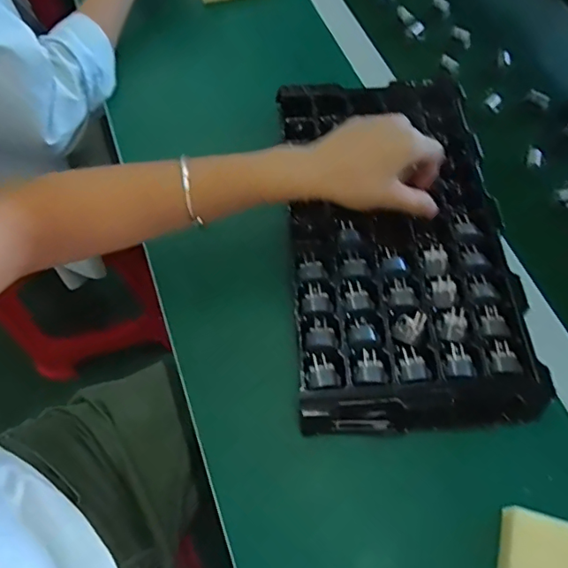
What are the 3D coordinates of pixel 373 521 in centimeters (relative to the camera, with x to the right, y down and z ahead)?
(7.6, 20.3, 43.7)

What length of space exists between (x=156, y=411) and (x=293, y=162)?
0.340m

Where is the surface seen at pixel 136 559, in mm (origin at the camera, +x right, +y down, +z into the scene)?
(-128, 238, 442)

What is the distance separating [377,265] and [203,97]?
0.450 metres

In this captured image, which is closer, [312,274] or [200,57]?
[312,274]

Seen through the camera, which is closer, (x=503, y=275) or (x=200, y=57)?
(x=503, y=275)

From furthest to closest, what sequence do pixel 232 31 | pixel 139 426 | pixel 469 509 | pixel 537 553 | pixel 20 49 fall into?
pixel 232 31 → pixel 139 426 → pixel 20 49 → pixel 469 509 → pixel 537 553

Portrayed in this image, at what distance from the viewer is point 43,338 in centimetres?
109.7

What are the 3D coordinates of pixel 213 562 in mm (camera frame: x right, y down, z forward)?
(-75, 295, 543)

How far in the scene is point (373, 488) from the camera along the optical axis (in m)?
0.450

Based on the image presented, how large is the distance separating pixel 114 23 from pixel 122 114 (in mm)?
141

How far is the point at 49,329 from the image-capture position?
1.089 meters

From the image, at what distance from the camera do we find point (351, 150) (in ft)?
1.358

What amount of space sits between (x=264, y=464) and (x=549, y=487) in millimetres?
241

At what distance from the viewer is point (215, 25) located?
693 millimetres

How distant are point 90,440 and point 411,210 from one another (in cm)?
41.2

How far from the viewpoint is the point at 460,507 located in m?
0.421

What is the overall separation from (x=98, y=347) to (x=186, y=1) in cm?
80.9

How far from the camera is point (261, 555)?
44.9 cm

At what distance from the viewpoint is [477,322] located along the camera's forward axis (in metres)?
0.438

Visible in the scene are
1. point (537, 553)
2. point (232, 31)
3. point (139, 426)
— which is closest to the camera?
point (537, 553)

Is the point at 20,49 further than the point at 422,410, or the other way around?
the point at 20,49

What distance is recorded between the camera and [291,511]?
0.460m
